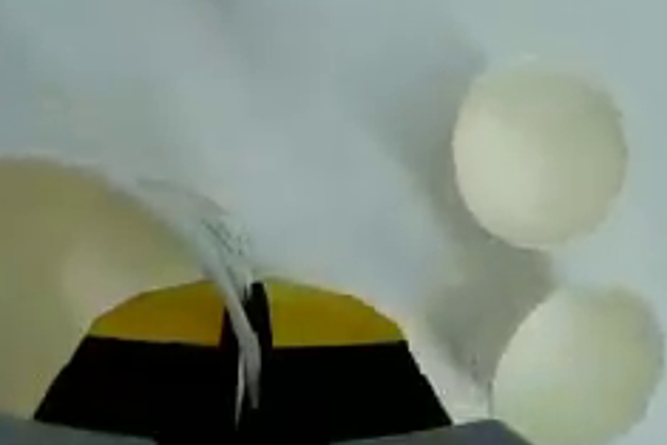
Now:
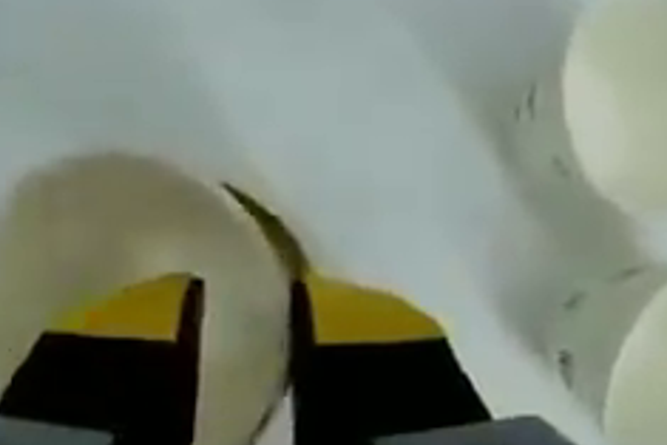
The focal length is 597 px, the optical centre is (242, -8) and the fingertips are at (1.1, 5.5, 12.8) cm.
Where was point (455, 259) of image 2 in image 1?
[386, 278]
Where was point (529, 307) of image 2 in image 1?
[449, 318]
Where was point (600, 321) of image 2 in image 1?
[493, 334]
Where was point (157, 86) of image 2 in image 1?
[143, 133]
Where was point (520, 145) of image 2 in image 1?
[445, 186]
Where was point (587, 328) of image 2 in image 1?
[486, 340]
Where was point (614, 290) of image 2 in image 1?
[505, 307]
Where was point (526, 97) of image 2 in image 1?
[447, 148]
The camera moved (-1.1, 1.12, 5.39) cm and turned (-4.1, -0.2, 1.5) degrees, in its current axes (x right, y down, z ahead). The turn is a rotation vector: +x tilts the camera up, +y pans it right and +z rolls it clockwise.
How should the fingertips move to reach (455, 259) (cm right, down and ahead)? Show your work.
Match in image 1: (386, 278)
Lens distortion: too large to triangulate
Depth by eye ≈ 20.1 cm
Right of the camera ≈ 8.1 cm
Down from the camera ≈ 10.2 cm
Offset = (right, down, depth) - fingertips = (8.1, 10.2, 20.1) - (1.1, 5.5, 12.8) = (7.0, 4.7, 7.3) cm
Between the fingers? no
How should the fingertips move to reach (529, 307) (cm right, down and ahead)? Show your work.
Match in image 1: (449, 318)
Lens distortion: too large to triangulate
Depth by eye ≈ 19.0 cm
Right of the camera ≈ 11.2 cm
Down from the camera ≈ 12.3 cm
Offset = (right, down, depth) - fingertips = (11.2, 12.3, 19.0) - (1.1, 5.5, 12.8) = (10.1, 6.8, 6.2) cm
Between the fingers? no
